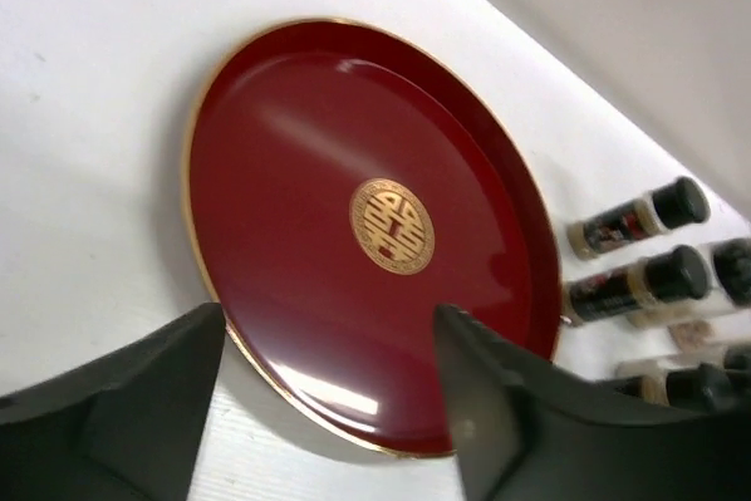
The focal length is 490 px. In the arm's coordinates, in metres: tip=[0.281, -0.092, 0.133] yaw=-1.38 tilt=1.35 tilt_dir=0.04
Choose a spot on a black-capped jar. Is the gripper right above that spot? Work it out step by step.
Black-capped jar: pixel (676, 204)
Going straight down, the gripper lands at: (199, 378)
Error right in the image ~ 0.332 m
Error up in the image ~ 0.154 m
Image right, in the arm's axes = (cos(yaw), sin(yaw)) = (cos(-1.38), sin(-1.38)) = (0.190, -0.982)
Image up, in the arm's axes = (-sin(yaw), cos(yaw)) = (0.982, 0.190)
Move = error right * image right + error up * image up = 0.332 * (0.190, -0.982) + 0.154 * (0.982, 0.190) = (0.214, -0.297) m
Goal = tip + move = (0.281, -0.092) + (0.214, -0.297) = (0.495, -0.389) m
Length of the move = sqrt(0.214**2 + (-0.297)**2) = 0.366 m
Lined up (within 0.02 m)? 0.366 >= 0.02, so no
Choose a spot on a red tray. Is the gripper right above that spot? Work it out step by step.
Red tray: pixel (358, 193)
Going straight down, the gripper lands at: (199, 378)
Error right in the image ~ 0.091 m
Error up in the image ~ 0.132 m
Image right, in the arm's axes = (cos(yaw), sin(yaw)) = (cos(-1.38), sin(-1.38)) = (0.190, -0.982)
Image up, in the arm's axes = (-sin(yaw), cos(yaw)) = (0.982, 0.190)
Move = error right * image right + error up * image up = 0.091 * (0.190, -0.982) + 0.132 * (0.982, 0.190) = (0.147, -0.064) m
Goal = tip + move = (0.281, -0.092) + (0.147, -0.064) = (0.428, -0.156) m
Length of the move = sqrt(0.147**2 + (-0.064)**2) = 0.160 m
Lined up (within 0.02 m)? 0.160 >= 0.02, so no
